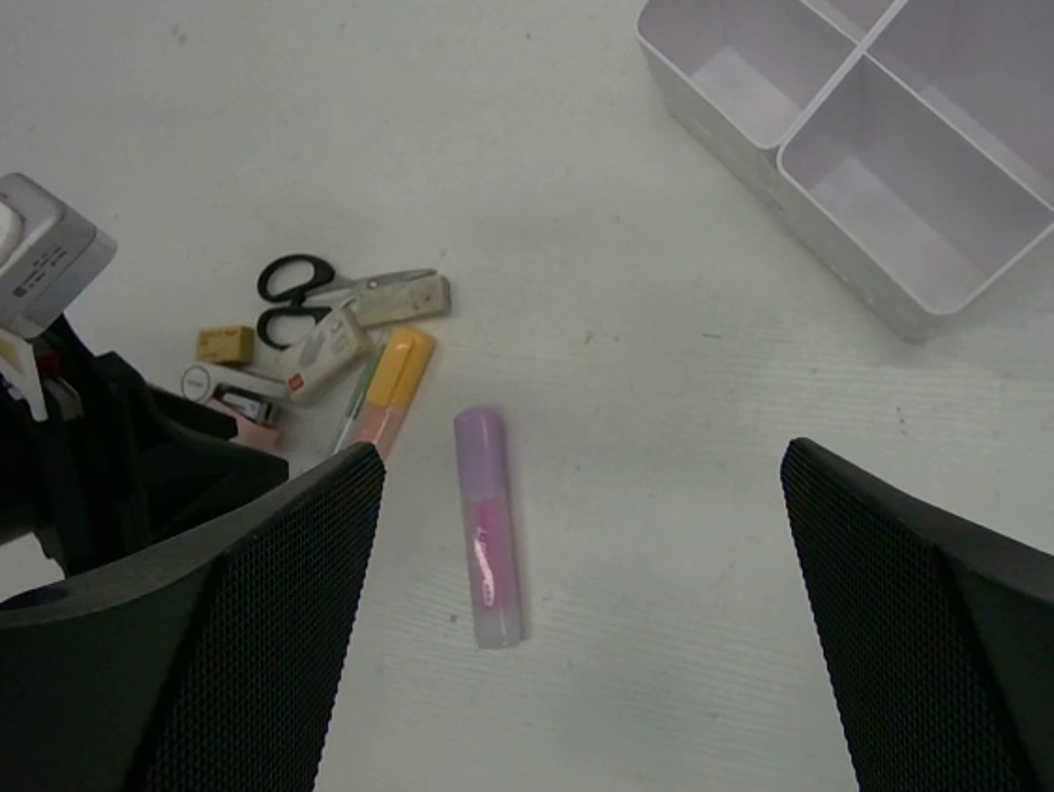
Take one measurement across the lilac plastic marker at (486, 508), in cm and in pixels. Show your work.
Actual size ≈ 11.8 cm
Edges: (477, 407), (500, 647)
Size in pixels = √((500 - 477)² + (647 - 407)²) = 241 px
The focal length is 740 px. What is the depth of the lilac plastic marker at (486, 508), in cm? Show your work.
Depth = focal length · actual size / size in pixels = 740 · 11.8 / 241 = 36.2 cm
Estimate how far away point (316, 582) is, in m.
0.113
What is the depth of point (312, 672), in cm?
11.2
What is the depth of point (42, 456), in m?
0.249
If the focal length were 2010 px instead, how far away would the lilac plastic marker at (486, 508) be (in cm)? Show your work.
Depth = focal length · actual size / size in pixels = 2010 · 11.8 / 241 = 98.4 cm
